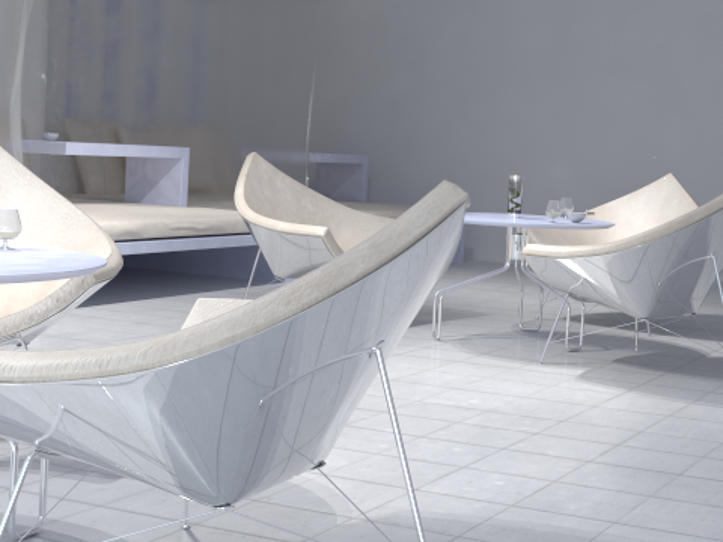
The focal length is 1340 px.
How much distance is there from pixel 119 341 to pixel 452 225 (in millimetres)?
3357

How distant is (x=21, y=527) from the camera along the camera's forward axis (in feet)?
9.27

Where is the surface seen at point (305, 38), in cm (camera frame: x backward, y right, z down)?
(-777, -33, -135)

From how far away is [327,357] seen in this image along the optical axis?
2.16 metres

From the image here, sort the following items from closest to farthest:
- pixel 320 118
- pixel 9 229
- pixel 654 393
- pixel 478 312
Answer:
pixel 9 229, pixel 654 393, pixel 478 312, pixel 320 118

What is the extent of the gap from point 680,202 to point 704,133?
9.00 ft

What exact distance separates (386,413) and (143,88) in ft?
15.4

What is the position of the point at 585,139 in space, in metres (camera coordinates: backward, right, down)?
(-9.62, 1.63, -0.96)

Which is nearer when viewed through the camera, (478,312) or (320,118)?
(478,312)

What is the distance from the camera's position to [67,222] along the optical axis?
396 cm

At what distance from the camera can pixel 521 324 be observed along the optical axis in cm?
637

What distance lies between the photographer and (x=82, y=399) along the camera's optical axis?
204 cm

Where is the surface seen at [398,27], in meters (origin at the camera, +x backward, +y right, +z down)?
(-10.31, 0.29, -1.89)

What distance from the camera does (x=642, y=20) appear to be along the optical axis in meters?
9.35

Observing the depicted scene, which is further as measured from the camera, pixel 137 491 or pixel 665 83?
pixel 665 83

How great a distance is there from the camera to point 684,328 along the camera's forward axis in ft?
21.2

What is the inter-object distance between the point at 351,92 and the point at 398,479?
7493mm

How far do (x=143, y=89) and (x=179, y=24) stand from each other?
47cm

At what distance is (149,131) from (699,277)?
425 cm

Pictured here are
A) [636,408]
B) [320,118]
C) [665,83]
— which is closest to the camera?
[636,408]

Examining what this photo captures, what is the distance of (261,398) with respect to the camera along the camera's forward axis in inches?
83.0

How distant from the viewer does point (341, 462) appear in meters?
3.46
